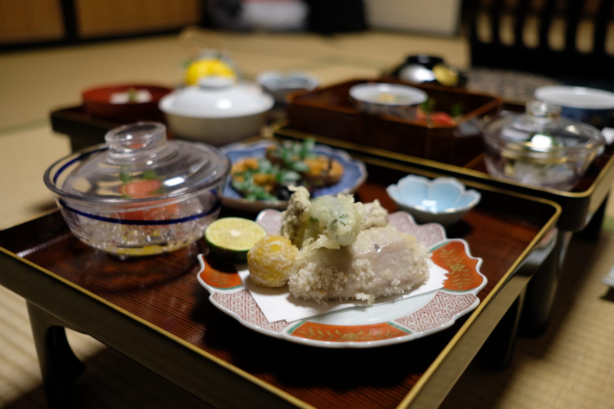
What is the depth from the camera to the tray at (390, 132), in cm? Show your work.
Opposite edges: (288, 102), (482, 142)
Actual size across the view ≈ 26.4 cm
Size in pixels = √((482 - 288)² + (142 - 102)²) = 198 px
Focal length ≈ 600 px
Distance = focal length · actual size / size in pixels = 600 · 26.4 / 198 = 80.0 cm
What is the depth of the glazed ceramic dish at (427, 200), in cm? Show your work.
Opposite edges: (386, 190), (480, 198)
Actual size across the view ≈ 9.1 cm
Size in pixels = √((480 - 386)² + (198 - 190)²) = 94 px
Distance = focal length · actual size / size in pixels = 600 · 9.1 / 94 = 58.1 cm
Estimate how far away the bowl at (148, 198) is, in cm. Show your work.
Opposite edges: (44, 175), (228, 175)
Actual size across the view ≈ 16.7 cm
Size in pixels = 228 - 44 = 184 px
Distance = focal length · actual size / size in pixels = 600 · 16.7 / 184 = 54.5 cm
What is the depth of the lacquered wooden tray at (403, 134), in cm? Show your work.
Opposite edges: (288, 101), (482, 141)
Actual size across the view ≈ 26.3 cm
Size in pixels = √((482 - 288)² + (141 - 101)²) = 198 px
Distance = focal length · actual size / size in pixels = 600 · 26.3 / 198 = 79.7 cm
